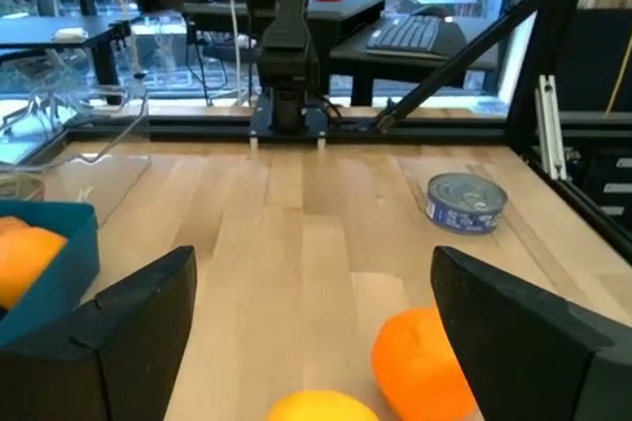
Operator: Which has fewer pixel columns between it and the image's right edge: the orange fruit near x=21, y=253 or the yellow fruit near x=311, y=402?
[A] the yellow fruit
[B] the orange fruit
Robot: [A] the yellow fruit
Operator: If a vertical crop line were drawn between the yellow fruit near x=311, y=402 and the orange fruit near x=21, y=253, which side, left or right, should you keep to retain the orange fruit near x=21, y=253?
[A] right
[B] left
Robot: [B] left
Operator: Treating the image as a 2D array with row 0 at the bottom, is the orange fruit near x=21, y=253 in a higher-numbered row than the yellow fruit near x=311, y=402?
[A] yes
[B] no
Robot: [A] yes
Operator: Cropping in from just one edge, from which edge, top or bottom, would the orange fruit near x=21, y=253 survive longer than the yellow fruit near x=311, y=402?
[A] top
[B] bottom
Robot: [B] bottom
